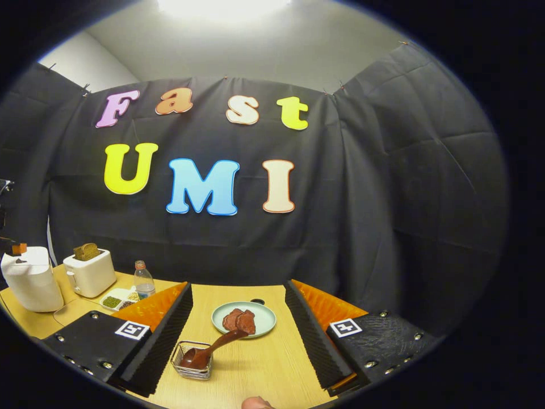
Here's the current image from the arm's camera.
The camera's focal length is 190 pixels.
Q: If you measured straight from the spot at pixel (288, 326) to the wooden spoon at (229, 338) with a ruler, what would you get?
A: Roughly 30.4 centimetres.
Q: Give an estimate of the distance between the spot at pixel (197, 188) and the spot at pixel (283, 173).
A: Looks like 45.3 centimetres.
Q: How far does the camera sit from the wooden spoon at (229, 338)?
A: I'd say 22.1 centimetres.
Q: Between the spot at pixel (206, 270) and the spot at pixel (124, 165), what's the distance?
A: 78.8 centimetres
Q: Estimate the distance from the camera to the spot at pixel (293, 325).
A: Its depth is about 44.6 centimetres.
